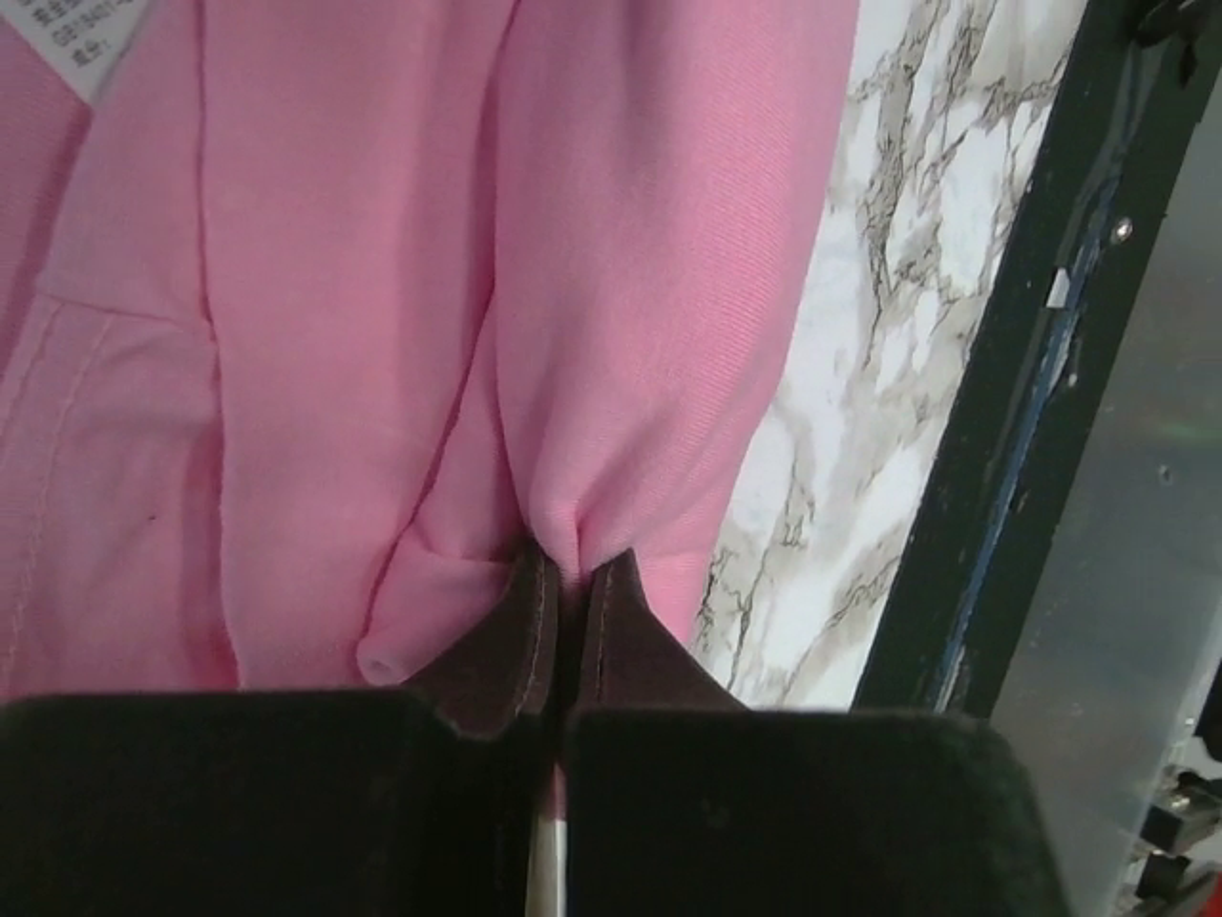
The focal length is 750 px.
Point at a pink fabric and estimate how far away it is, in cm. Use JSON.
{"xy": [426, 281], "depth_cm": 14.5}
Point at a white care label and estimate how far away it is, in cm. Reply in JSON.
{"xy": [83, 37], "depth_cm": 10.6}
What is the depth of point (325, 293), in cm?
13.4
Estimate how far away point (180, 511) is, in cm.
12.8
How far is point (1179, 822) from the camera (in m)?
0.62
